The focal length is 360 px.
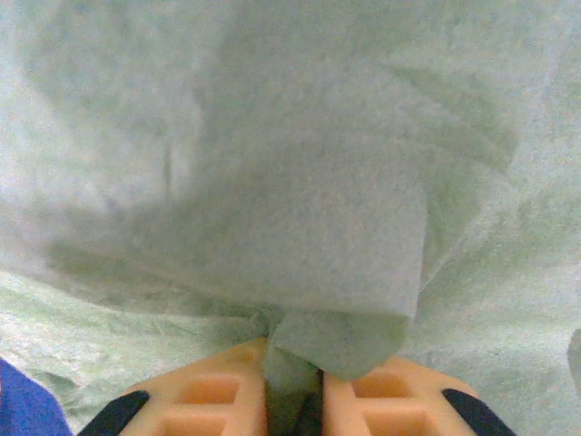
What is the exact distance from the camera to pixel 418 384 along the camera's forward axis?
6.6 cm

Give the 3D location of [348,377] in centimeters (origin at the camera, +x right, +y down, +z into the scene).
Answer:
(1.1, 3.1, 6.9)

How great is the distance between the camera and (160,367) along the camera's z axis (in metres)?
0.10

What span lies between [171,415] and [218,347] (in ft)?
0.12

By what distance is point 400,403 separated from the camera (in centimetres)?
5.9

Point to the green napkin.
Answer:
[290, 182]

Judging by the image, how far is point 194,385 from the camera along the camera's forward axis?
0.229 ft

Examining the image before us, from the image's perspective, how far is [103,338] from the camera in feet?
0.32

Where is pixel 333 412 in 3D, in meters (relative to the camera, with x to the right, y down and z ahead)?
(0.007, 0.032, 0.058)

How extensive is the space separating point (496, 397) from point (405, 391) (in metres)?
0.06

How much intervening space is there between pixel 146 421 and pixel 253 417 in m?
0.02

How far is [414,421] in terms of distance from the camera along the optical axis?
59 mm

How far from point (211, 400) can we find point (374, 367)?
0.111 ft

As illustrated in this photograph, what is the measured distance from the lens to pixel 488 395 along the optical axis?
0.11m

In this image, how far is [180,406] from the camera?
0.195 ft
